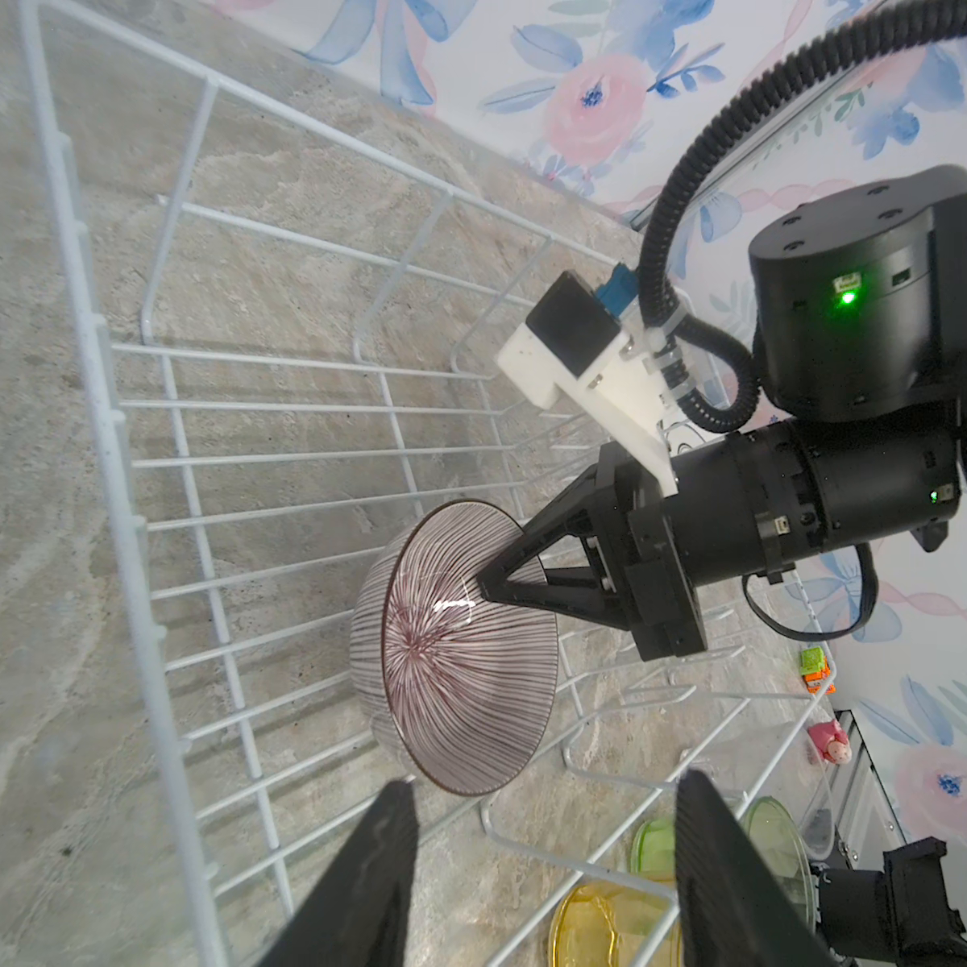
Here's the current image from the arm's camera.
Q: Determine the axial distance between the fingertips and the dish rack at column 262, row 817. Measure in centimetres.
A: ~8.6 centimeters
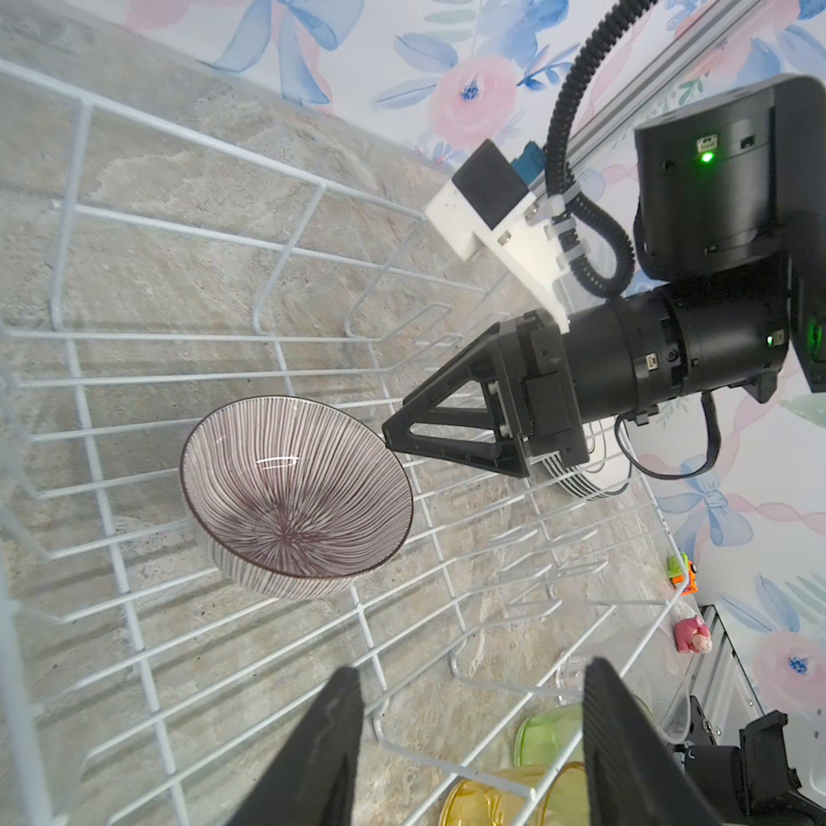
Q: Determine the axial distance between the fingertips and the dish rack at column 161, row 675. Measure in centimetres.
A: ~9.2 centimeters
